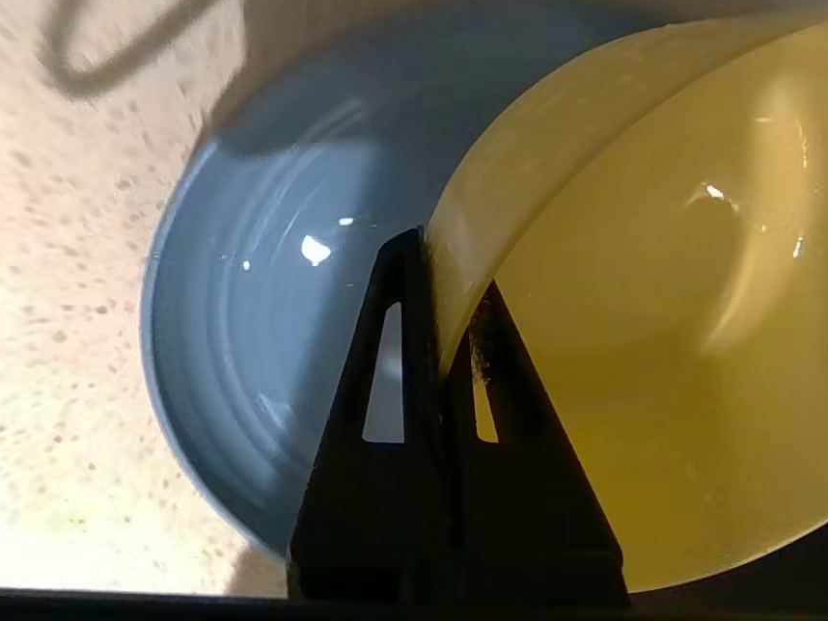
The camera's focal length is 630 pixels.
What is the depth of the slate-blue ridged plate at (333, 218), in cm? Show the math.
Real size ≈ 15.6 cm
Edges: (174, 450), (482, 1)
Size in pixels = √((482 − 174)² + (450 − 1)²) = 544 px
Depth = focal length × real size ÷ size in pixels = 630 × 15.6 ÷ 544 = 18.1 cm
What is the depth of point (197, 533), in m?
0.253
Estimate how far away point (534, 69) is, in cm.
16.7
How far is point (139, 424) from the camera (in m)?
0.225
